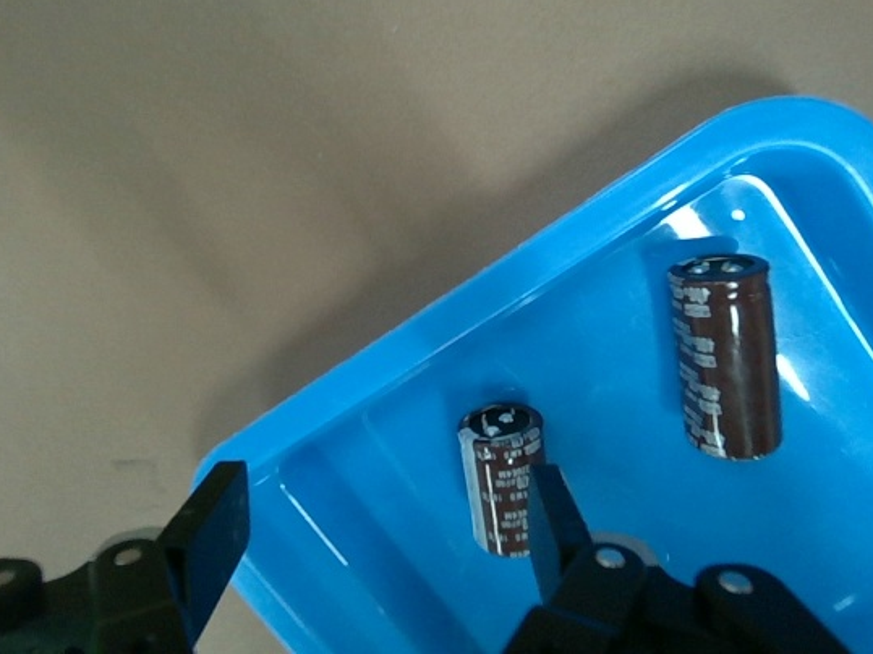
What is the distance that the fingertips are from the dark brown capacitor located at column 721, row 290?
115 mm
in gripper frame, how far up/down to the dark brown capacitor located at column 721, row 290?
up 55 mm
